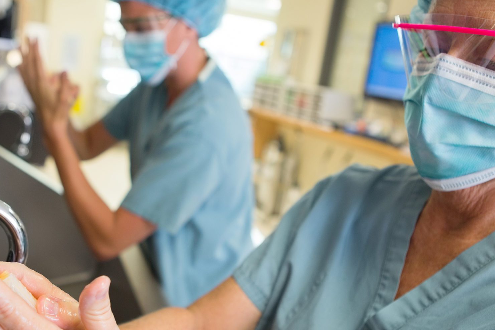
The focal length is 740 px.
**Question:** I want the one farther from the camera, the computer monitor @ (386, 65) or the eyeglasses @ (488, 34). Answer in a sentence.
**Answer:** Of the computer monitor @ (386, 65) and the eyeglasses @ (488, 34), the one with the larger depth is the computer monitor.

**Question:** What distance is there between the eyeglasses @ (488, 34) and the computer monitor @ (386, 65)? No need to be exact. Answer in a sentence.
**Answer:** From the eyeglasses @ (488, 34) to the computer monitor @ (386, 65) it is 88 in.

